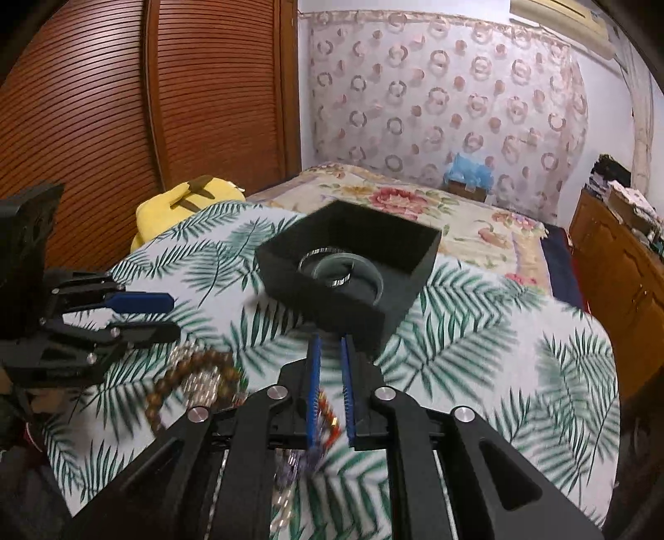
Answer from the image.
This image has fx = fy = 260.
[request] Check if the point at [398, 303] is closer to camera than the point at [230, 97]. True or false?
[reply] True.
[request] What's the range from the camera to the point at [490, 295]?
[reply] Roughly 0.237 metres.
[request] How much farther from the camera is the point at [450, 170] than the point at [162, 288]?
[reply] Roughly 1.433 metres.
